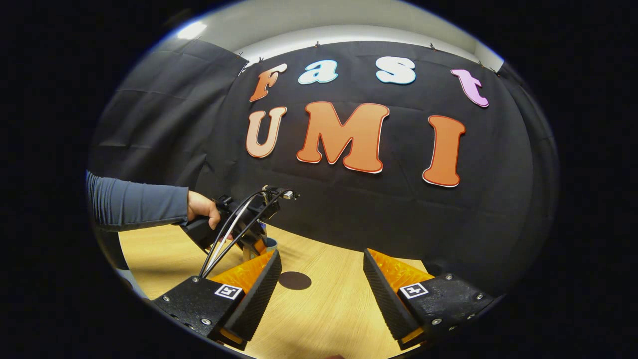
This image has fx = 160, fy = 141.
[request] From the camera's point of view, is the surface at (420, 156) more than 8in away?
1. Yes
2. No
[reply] 1
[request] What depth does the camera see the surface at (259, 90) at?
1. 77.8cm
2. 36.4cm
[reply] 1
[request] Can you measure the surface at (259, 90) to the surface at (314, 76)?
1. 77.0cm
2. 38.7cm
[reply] 2
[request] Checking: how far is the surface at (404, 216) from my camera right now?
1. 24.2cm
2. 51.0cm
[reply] 2
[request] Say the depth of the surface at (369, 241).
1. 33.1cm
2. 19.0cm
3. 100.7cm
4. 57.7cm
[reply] 4
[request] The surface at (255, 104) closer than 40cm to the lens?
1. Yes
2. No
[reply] 2
